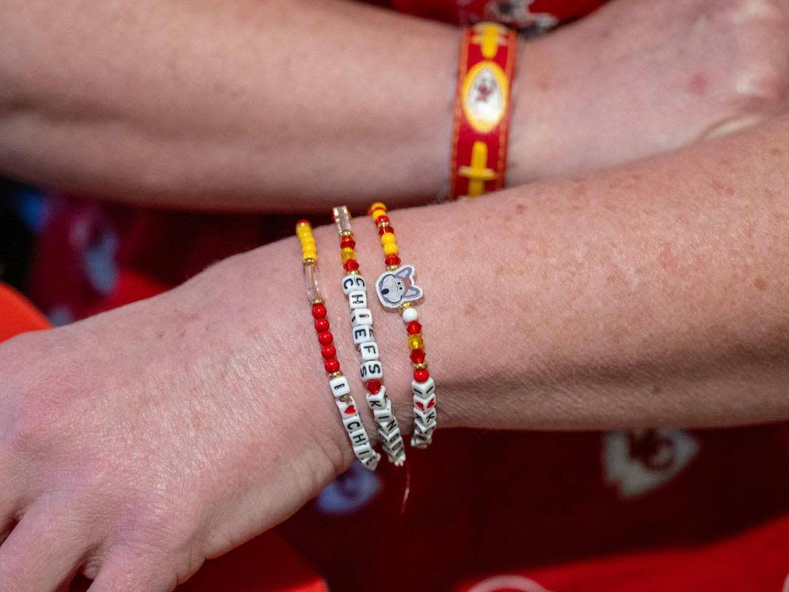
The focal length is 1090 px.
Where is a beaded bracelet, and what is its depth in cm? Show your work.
Position in the image: (368, 343)
Edge pixels: (337, 208), (397, 466)
Size in the image = √((397 − 337)² + (466 − 208)²) = 265 px
Physical size ≈ 6.2 cm
Depth = focal length × physical size / size in the image = 1090 × 6.2 / 265 = 25.5 cm
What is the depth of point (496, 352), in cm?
25.6
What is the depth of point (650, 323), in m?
0.252
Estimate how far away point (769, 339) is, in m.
0.252
